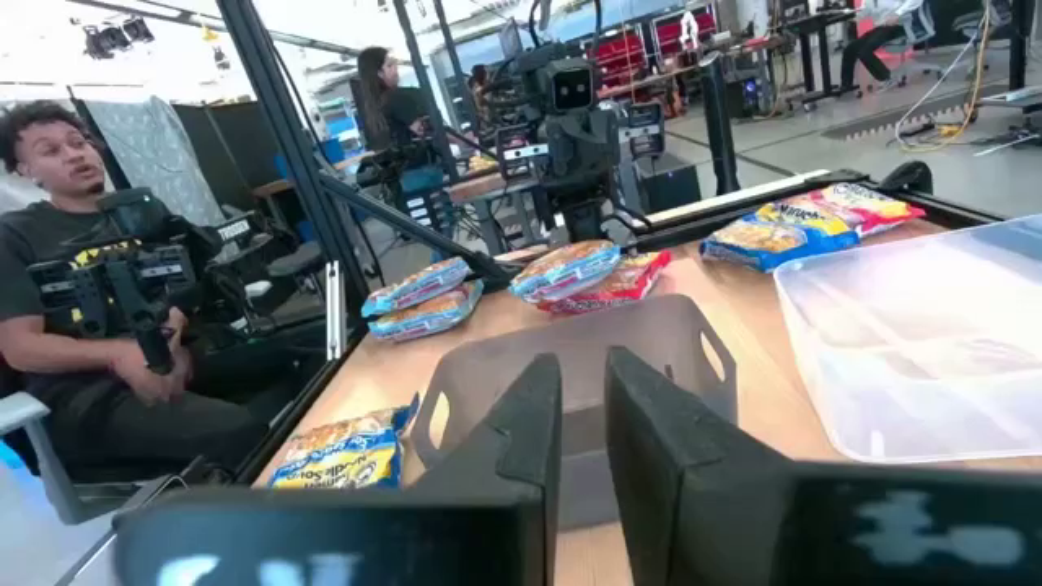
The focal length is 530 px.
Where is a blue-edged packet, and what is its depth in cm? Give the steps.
Pixel: (565, 271)
Edges: (513, 294), (619, 248)
Apparent span = √((619 − 513)² + (294 − 248)²) = 116 px
True span ≈ 12.6 cm
Depth = focal length × true span ÷ apparent span = 530 × 12.6 ÷ 116 = 57.6 cm
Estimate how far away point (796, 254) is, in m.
0.55
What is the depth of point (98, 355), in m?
1.27
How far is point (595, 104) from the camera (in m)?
0.58
